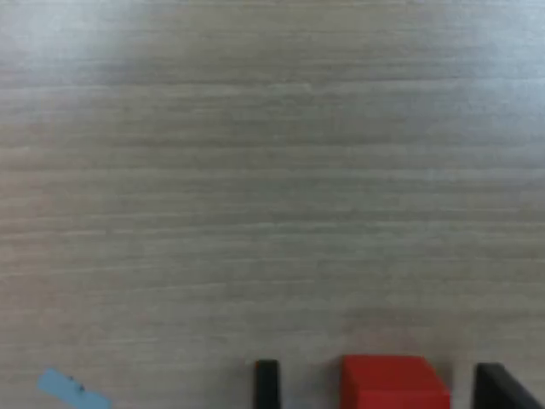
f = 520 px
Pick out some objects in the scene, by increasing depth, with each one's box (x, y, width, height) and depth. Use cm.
- red cube: [341, 355, 109, 54], 14.6 cm
- blue tape piece: [37, 368, 75, 41], 16.1 cm

